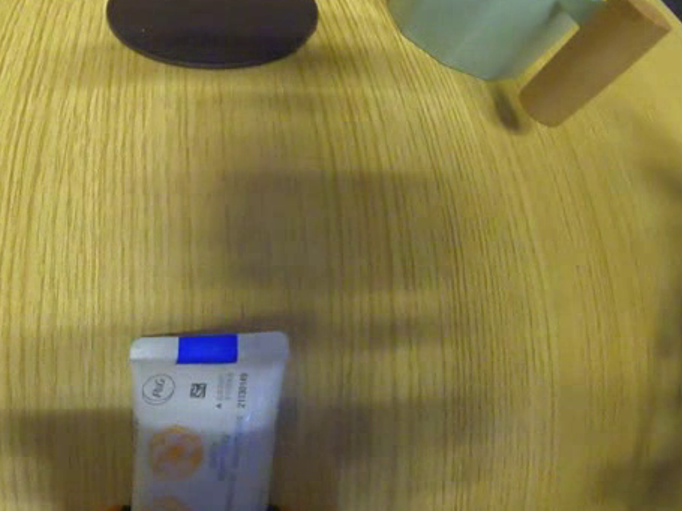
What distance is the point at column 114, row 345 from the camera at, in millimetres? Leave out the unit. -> 128
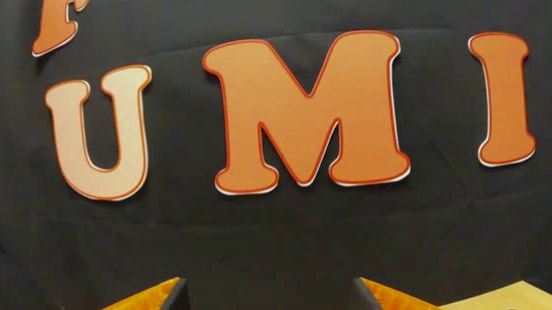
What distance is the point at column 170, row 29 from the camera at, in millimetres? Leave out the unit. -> 575
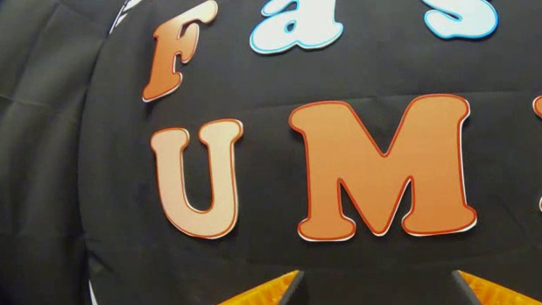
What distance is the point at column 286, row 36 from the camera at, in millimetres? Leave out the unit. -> 615
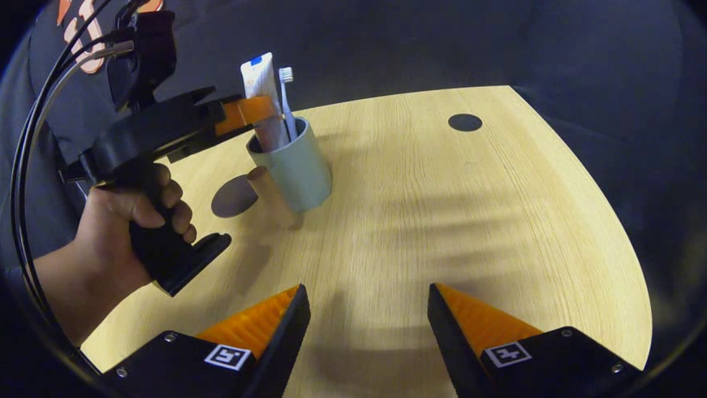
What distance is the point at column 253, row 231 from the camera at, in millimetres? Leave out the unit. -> 296
